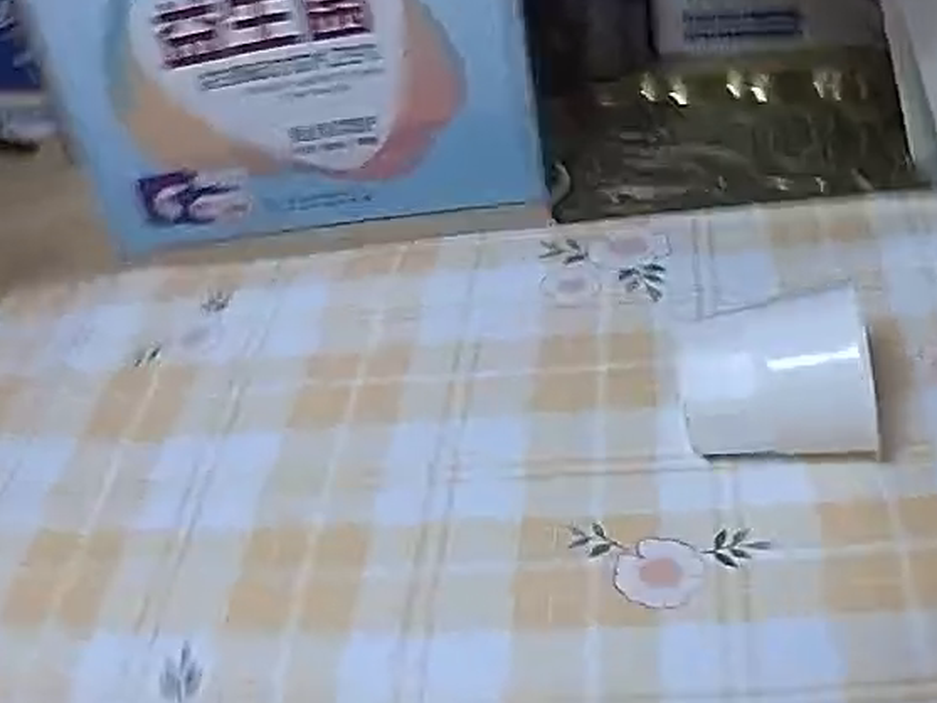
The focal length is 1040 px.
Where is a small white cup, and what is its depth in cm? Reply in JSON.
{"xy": [778, 377], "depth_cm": 35.0}
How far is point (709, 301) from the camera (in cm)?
45.7
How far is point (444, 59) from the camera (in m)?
0.520
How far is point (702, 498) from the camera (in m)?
0.372
